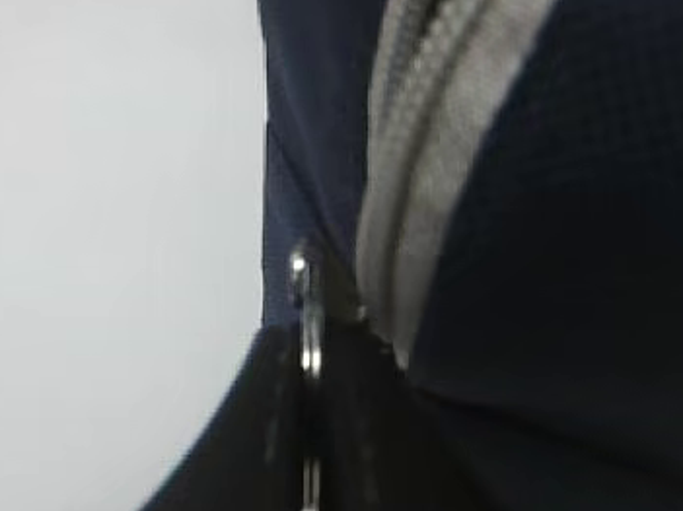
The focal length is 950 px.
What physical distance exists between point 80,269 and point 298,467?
0.674 ft

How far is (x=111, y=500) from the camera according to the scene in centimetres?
23.6

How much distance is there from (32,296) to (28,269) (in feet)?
0.037

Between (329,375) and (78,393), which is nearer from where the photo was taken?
(329,375)

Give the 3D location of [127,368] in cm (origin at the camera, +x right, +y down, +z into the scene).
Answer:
(-5.8, 3.0, 26.0)

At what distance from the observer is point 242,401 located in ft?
0.319

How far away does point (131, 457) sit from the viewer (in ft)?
0.793

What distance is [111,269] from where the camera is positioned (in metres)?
0.283

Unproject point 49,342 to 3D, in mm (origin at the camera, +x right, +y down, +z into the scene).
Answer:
(-81, 24, 266)

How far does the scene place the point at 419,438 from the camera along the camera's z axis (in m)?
0.091

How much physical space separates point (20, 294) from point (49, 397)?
0.126 ft

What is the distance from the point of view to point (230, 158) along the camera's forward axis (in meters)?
0.314

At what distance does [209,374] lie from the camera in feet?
0.846

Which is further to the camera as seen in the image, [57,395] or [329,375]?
[57,395]

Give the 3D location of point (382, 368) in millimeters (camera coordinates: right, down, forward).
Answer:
(4, 12, 104)

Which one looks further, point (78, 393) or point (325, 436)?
point (78, 393)

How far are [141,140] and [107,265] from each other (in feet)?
0.178

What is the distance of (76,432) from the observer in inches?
9.73

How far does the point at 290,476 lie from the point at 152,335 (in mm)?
186

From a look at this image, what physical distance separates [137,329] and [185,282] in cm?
2.1

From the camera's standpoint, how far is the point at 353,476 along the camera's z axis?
0.278ft
